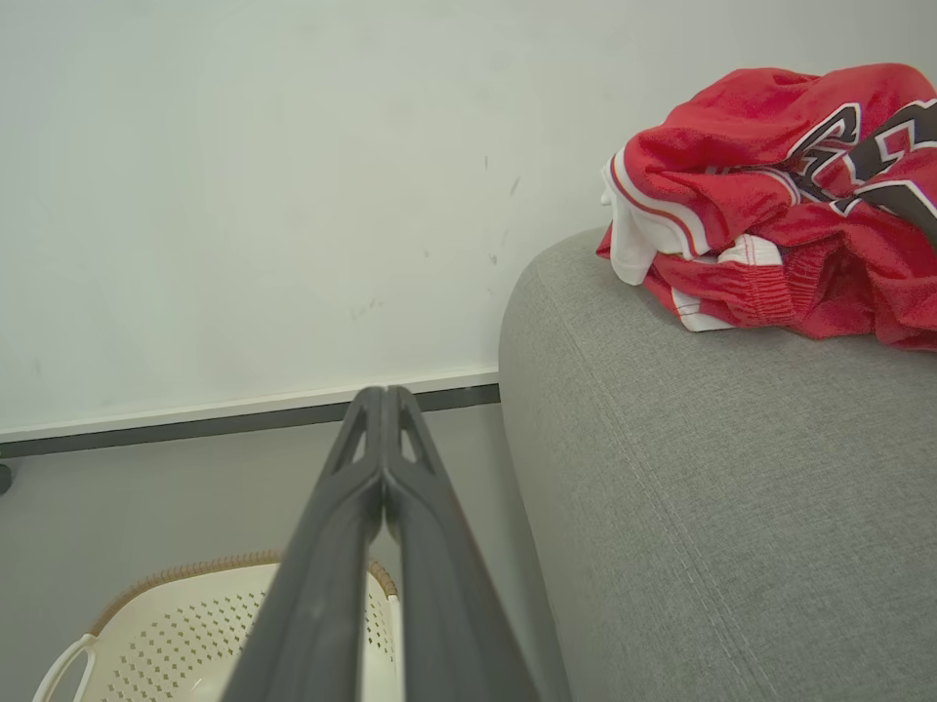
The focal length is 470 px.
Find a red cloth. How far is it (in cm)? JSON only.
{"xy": [818, 208], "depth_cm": 24.9}
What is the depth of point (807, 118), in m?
0.25
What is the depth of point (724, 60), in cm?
49.6
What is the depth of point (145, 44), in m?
0.51
